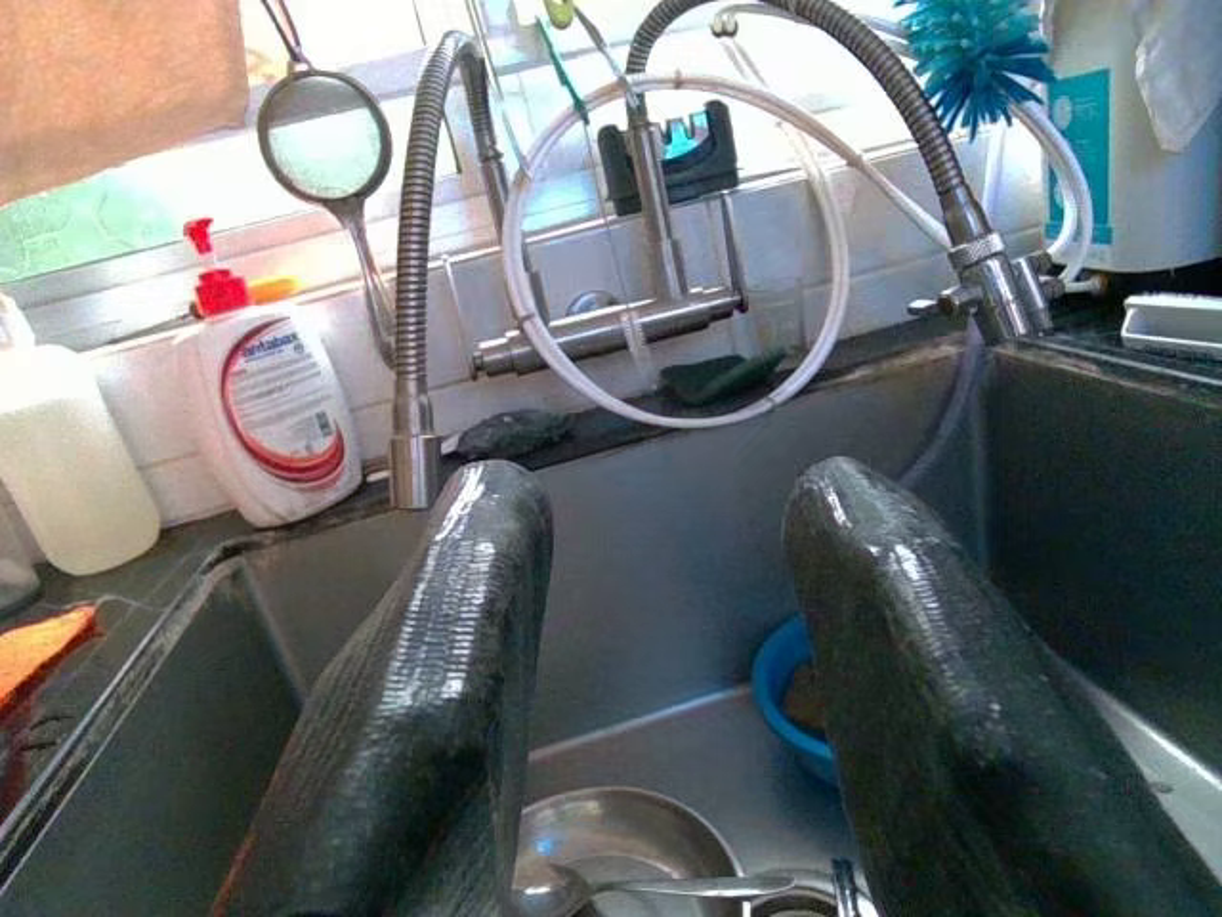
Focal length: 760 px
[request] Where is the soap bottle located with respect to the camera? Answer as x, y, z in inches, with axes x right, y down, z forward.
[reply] (-8.2, -0.9, 18.3)
